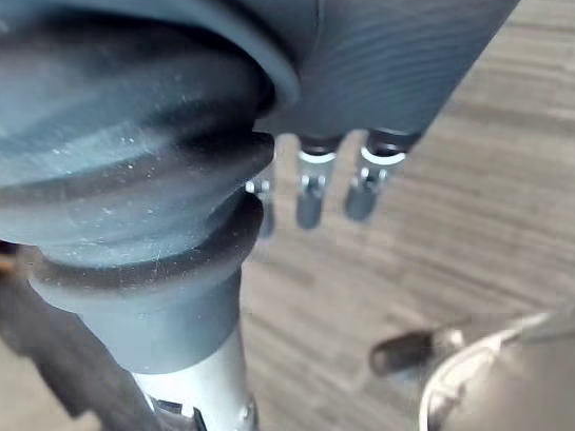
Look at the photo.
<question>distance from camera to pixel x=205, y=168? A rough figure will do. Reply in plain English.</question>
<answer>The depth of pixel x=205, y=168 is 6cm.</answer>
<question>Please compute the straight-line distance between pixel x=205, y=168 and pixel x=305, y=246. A rough figure will do. Reply in plain English.</question>
<answer>The distance of pixel x=205, y=168 from pixel x=305, y=246 is about 58cm.</answer>
<question>Depth reading at pixel x=305, y=246? A rough figure will do. Reply in plain English.</question>
<answer>The camera sees pixel x=305, y=246 at a depth of 63cm.</answer>
<question>What depth would a depth sensor at the camera report for pixel x=119, y=252? A rough figure will do. Reply in plain English.</question>
<answer>Seen from the camera, pixel x=119, y=252 lies at a depth of 6cm.</answer>
<question>Distance from camera to pixel x=505, y=35 minus distance to pixel x=454, y=76: what is it? A rough figure will do. Reply in plain English.</question>
<answer>The range offset of pixel x=505, y=35 beyond pixel x=454, y=76 is 48cm.</answer>
<question>How far back from the lens is pixel x=291, y=351? A rough figure will do. Reply in plain English.</question>
<answer>Pixel x=291, y=351 has a depth from the camera of 60cm.</answer>
